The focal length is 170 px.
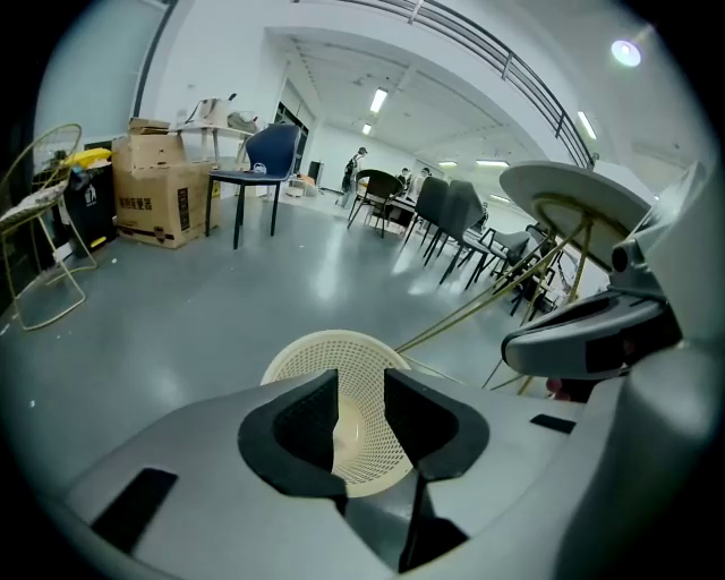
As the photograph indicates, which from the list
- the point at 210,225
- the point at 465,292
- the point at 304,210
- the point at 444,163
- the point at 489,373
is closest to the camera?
the point at 489,373

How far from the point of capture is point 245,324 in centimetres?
56.3

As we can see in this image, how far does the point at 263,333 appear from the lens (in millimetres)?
564

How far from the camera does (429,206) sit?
1.638m

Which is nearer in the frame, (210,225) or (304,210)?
(210,225)

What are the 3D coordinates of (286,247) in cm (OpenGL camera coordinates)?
(-53.4, 26.4, -113.2)

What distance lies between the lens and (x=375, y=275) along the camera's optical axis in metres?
1.187

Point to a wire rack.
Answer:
(45,206)

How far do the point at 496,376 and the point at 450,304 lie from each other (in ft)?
1.965

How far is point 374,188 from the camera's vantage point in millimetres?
1681

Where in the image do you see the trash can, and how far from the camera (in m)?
[305, 357], 0.313 m

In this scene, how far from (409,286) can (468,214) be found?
2.318 feet

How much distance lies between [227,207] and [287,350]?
200.1cm

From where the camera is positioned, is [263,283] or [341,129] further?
[341,129]

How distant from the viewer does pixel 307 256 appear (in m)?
1.120

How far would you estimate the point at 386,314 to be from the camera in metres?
0.879

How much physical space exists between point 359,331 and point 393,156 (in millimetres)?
6181

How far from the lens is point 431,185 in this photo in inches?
61.21

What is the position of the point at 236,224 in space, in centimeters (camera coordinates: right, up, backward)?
(-74.6, 35.7, -85.1)
